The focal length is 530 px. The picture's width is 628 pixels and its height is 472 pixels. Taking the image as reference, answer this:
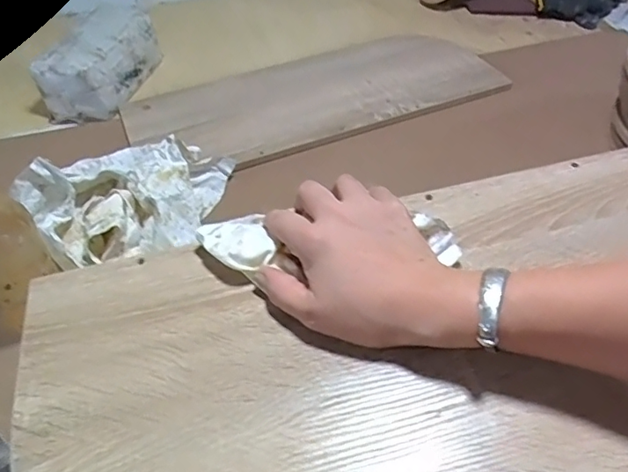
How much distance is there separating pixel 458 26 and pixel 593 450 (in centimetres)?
94.5

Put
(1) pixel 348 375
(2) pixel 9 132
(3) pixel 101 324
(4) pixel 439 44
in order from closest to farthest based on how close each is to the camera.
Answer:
(1) pixel 348 375 → (3) pixel 101 324 → (2) pixel 9 132 → (4) pixel 439 44

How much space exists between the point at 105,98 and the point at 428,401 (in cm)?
74.9

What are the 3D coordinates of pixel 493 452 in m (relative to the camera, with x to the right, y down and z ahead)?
(0.096, 0.115, 0.284)

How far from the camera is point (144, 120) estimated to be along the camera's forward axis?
85.1 cm

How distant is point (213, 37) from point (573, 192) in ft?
2.629

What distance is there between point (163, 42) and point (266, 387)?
864 mm

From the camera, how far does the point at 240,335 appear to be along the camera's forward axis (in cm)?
33.9

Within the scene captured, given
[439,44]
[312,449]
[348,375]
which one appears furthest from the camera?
[439,44]

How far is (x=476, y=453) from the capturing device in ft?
0.930

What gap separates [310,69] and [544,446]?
2.444ft

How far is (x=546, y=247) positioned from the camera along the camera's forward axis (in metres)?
0.380

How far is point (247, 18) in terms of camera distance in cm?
105.9

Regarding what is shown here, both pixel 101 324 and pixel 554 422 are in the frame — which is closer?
pixel 554 422

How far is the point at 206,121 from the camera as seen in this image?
0.829 m

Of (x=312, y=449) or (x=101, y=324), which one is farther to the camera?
(x=101, y=324)

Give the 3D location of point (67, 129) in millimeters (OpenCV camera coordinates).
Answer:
(-400, -173, 865)

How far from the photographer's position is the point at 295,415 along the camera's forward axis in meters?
0.301

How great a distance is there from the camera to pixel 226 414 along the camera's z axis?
0.996 feet

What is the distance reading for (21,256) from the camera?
506 mm

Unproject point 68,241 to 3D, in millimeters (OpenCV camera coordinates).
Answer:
(-296, 7, 641)

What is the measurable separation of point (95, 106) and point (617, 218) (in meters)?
0.759

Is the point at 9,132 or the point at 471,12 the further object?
the point at 471,12
